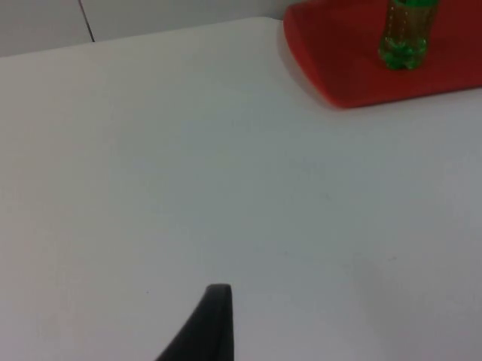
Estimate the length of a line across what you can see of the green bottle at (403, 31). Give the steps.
Physical size ≈ 5.9 cm
Edges: (385, 28), (428, 37)
Apparent size = sqrt((428 - 385)^2 + (37 - 28)^2) = 44 px
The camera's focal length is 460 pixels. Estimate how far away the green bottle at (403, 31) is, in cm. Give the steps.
Depth = focal length * physical size / apparent size = 460 * 5.9 / 44 = 61.7 cm
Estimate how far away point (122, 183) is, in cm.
53.5
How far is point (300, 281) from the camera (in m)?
0.45
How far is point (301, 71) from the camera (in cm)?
66.0
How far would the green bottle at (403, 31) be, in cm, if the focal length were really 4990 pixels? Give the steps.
Depth = focal length * physical size / apparent size = 4990 * 5.9 / 44 = 669.1 cm
